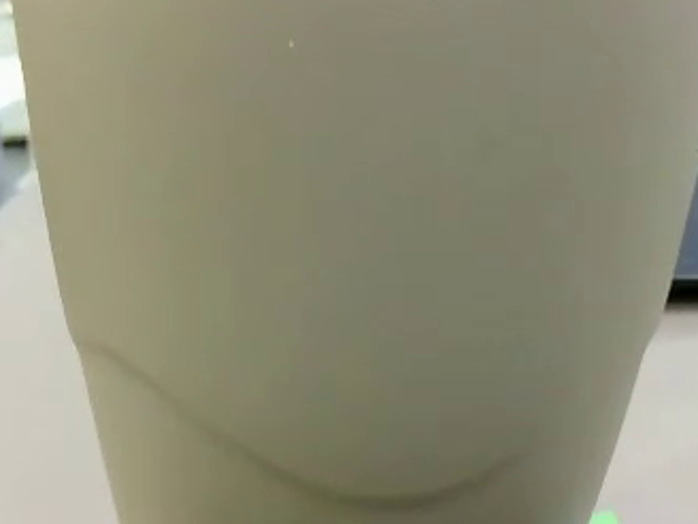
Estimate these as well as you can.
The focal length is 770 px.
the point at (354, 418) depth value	66mm
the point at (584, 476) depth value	82mm
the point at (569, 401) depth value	73mm
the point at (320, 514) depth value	71mm
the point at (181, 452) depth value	73mm
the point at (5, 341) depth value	314mm
